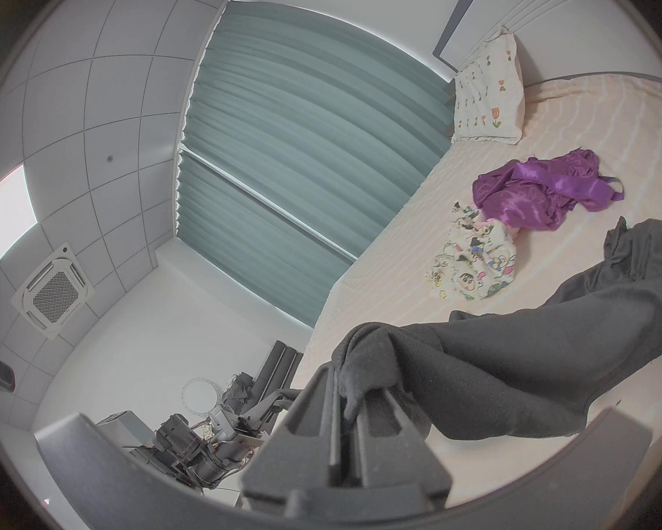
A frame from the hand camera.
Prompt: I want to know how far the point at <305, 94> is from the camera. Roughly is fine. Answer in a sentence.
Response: It's 1.3m away.

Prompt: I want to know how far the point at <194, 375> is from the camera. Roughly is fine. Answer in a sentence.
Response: It's 2.0m away.

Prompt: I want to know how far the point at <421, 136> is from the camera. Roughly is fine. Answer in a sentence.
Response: It's 1.2m away.

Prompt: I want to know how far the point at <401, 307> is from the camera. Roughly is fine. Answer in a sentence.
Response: It's 0.6m away.

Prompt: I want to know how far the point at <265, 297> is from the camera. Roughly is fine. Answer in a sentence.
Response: It's 2.9m away.

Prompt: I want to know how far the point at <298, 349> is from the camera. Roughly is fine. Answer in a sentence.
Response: It's 2.7m away.

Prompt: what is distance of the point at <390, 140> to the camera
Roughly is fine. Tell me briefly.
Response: 1.3m.

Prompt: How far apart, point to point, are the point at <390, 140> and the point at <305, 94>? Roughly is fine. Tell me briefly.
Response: Estimated: 0.8m.

